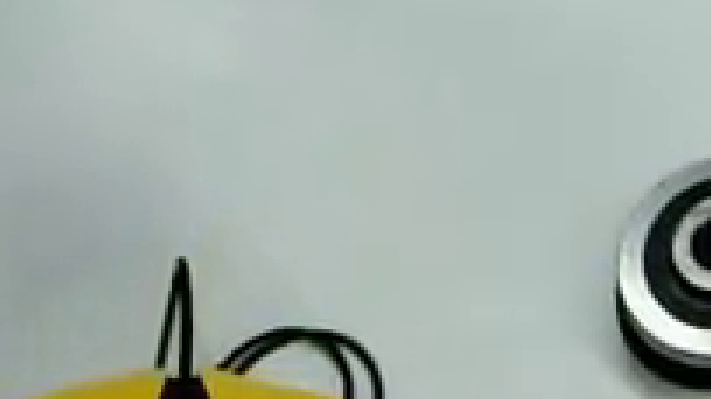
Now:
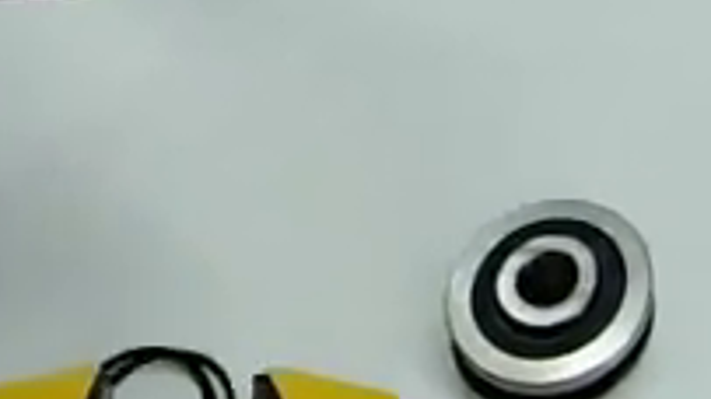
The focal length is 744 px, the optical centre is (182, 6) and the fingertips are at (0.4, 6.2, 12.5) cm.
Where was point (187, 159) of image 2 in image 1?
[304, 128]
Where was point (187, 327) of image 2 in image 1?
[324, 306]
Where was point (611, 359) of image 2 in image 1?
out of view
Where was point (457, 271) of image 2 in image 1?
[627, 234]
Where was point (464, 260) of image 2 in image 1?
[633, 223]
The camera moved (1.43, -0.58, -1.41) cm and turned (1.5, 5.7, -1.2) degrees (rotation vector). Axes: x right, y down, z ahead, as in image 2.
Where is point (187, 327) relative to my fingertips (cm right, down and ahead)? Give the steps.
In image 1: (324, 306)
Lens distortion: too large to triangulate
Depth by eye ≈ 18.4 cm
Right of the camera ≈ 0.1 cm
Down from the camera ≈ 8.5 cm
Offset = (right, down, depth) - fingertips = (0.1, 8.5, 18.4) - (0.4, 6.2, 12.5) = (-0.3, 2.3, 5.9) cm
Would closing now pinch that exact spot? no
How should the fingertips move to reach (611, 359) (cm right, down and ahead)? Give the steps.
In image 1: out of view, so can't triangulate
Depth by eye ≈ 10.6 cm
Right of the camera ≈ 7.7 cm
Down from the camera ≈ 6.3 cm
Offset = (right, down, depth) - fingertips = (7.7, 6.3, 10.6) - (0.4, 6.2, 12.5) = (7.3, 0.1, -1.9) cm
Would closing now pinch that exact spot? no
